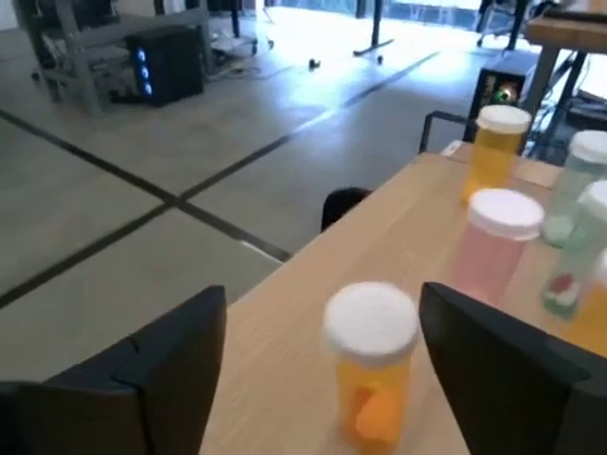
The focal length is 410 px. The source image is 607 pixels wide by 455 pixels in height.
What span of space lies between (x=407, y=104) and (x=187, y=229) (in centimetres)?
202.4

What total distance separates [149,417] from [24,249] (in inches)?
80.35

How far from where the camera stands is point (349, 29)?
15.990ft

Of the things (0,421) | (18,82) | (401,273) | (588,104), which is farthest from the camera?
(18,82)

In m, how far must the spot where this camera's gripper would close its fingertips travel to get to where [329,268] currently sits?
0.11

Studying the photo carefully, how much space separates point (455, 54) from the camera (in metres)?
4.11

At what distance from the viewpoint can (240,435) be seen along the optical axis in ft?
0.48

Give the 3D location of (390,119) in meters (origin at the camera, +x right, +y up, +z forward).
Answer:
(0.591, 0.741, 2.849)

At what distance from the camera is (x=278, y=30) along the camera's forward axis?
4.71 meters

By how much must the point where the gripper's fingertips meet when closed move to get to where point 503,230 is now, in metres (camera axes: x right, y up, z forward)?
(0.069, 0.019, 0.046)

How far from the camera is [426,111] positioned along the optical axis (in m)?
2.96

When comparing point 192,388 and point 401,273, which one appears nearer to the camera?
point 192,388

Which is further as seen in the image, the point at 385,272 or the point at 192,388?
the point at 385,272

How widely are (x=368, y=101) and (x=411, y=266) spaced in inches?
121.06

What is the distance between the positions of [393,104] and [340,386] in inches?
124.94

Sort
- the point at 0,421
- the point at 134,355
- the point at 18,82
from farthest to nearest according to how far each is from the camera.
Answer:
the point at 18,82
the point at 134,355
the point at 0,421

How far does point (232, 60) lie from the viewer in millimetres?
3824

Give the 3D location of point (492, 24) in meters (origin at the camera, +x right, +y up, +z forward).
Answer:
(1.988, 2.139, 4.399)

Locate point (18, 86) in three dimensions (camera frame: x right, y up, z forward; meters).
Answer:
(-2.484, 1.228, 3.433)

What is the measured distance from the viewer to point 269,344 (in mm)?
180

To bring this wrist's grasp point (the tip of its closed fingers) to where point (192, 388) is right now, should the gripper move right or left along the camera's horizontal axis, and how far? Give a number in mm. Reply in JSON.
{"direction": "left", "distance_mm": 27}

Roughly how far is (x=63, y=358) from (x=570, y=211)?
146.4 cm

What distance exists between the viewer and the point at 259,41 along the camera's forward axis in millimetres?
4323

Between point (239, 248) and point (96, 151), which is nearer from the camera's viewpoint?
point (239, 248)

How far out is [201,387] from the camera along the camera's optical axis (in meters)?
0.09

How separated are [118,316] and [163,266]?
28.4cm

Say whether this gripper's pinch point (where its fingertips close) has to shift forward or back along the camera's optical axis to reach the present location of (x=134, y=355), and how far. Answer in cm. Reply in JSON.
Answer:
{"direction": "back", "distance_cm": 4.4}
